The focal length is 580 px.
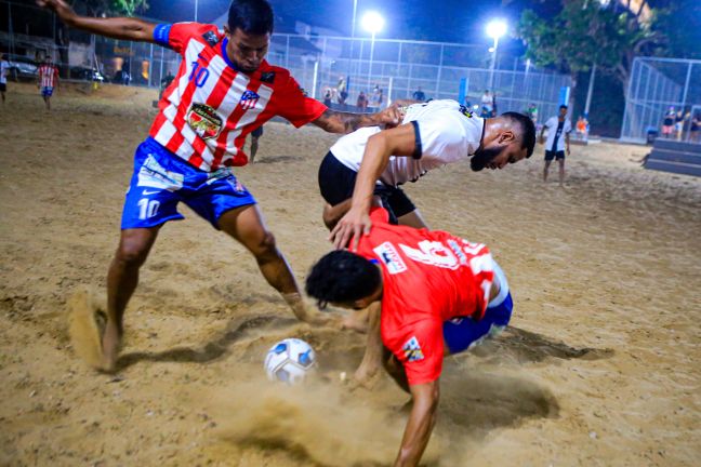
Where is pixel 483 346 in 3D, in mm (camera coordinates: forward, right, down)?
(4207, 962, 820)

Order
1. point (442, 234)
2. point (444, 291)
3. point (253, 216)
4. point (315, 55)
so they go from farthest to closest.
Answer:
point (315, 55), point (253, 216), point (442, 234), point (444, 291)

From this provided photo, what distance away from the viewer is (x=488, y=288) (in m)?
2.87

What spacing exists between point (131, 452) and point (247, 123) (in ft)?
6.36

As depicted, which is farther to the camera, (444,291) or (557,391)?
(557,391)

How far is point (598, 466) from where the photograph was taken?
2900 mm

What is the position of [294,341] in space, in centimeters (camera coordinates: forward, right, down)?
(356, -34, 66)

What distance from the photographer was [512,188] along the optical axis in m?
12.1

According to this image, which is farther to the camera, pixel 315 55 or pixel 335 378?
pixel 315 55

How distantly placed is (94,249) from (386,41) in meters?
29.8

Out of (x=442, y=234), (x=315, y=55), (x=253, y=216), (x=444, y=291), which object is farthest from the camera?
(x=315, y=55)

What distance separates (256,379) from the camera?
348cm

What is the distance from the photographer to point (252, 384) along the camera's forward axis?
342cm

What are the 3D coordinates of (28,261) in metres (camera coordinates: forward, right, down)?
(4.93, -2.74, 0.23)

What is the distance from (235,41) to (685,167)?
63.3 ft

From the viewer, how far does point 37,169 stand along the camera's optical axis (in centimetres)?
877

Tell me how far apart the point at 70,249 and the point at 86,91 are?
85.4 ft

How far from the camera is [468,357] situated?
4039mm

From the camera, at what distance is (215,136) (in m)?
3.46

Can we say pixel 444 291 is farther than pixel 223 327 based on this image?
No

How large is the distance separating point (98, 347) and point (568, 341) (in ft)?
10.9

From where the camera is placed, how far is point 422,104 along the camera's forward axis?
3.74m

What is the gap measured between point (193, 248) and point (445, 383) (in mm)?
3187
